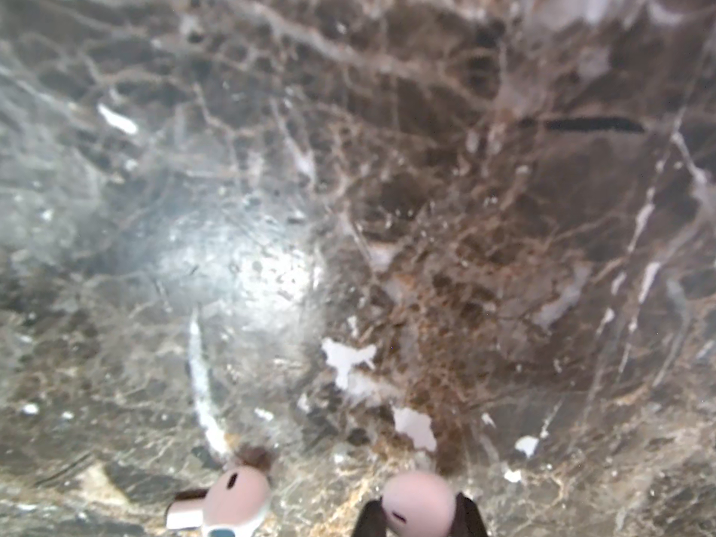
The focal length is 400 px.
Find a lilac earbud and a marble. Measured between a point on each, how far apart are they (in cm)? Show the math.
Lilac earbud: pixel (416, 497), depth ≈ 8.5 cm
Marble: pixel (589, 230), depth ≈ 7.7 cm
Difference in the image plane ≈ 6.1 cm
Depth difference = 8.5 - 7.7 = 0.8 cm
Distance = √(difference in the image plane² + depth difference²) = √(6.1² + 0.8²) = 6.2 cm
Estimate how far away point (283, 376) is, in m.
0.092
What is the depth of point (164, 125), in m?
0.069
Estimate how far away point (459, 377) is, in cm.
9.2
